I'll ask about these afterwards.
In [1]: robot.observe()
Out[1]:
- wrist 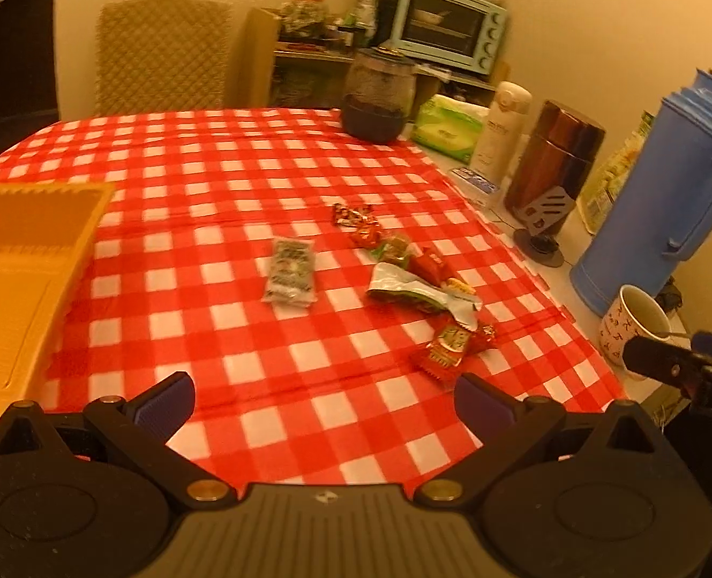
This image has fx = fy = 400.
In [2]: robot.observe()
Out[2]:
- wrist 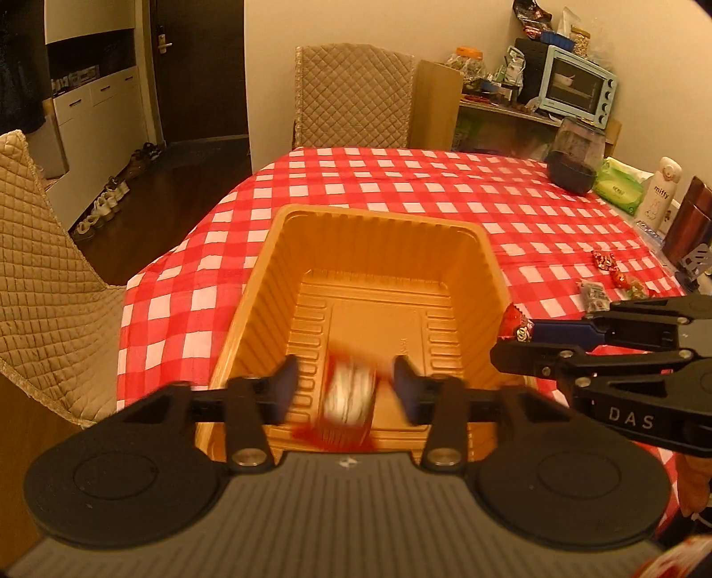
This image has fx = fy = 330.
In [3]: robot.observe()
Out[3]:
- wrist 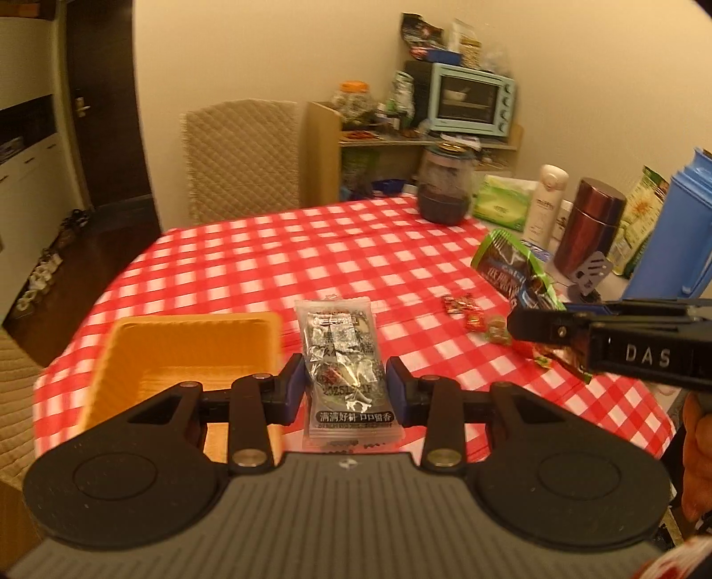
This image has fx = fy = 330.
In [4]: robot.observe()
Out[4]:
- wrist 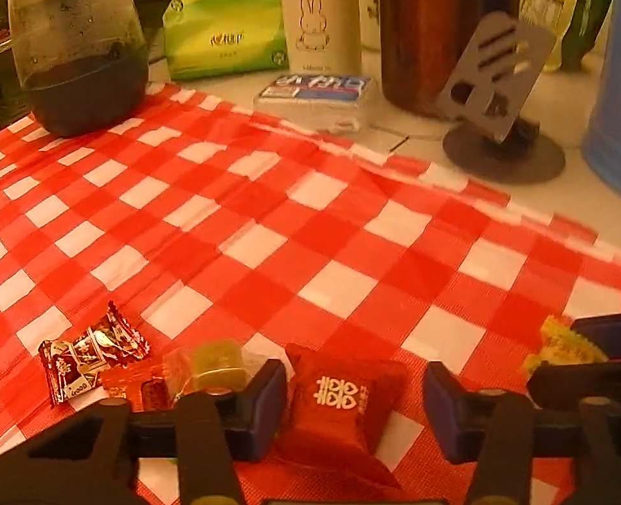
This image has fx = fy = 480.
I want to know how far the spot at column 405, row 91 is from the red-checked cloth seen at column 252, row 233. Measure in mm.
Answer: 189
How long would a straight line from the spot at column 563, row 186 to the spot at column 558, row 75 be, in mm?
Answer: 219
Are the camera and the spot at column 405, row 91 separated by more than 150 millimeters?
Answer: Yes.
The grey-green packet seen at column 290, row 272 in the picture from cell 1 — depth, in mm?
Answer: 362
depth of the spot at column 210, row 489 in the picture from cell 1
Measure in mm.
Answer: 59
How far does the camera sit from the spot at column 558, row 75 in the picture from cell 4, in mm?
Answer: 420
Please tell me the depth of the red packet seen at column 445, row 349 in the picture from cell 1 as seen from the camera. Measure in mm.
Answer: 331
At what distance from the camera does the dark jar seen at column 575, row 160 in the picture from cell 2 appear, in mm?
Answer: 554
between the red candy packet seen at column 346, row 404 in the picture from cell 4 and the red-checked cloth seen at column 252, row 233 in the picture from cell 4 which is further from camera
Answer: red-checked cloth
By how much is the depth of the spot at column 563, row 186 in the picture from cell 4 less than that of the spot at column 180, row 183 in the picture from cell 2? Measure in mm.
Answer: 1832
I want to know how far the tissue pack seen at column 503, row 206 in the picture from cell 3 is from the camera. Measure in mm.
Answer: 715
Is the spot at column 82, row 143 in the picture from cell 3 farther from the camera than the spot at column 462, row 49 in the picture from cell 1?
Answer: Yes.
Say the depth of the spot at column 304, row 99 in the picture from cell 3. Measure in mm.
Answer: 1285
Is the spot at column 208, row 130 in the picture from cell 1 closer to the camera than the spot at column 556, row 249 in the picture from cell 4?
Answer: No.
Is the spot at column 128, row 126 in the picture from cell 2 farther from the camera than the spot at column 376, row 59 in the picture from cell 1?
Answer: Yes.
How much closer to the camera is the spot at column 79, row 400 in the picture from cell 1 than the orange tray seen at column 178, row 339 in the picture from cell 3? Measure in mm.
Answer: 122
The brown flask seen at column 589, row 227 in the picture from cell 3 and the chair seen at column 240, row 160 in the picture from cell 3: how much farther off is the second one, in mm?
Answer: 639
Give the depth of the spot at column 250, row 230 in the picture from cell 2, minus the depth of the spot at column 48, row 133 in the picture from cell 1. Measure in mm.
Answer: -99
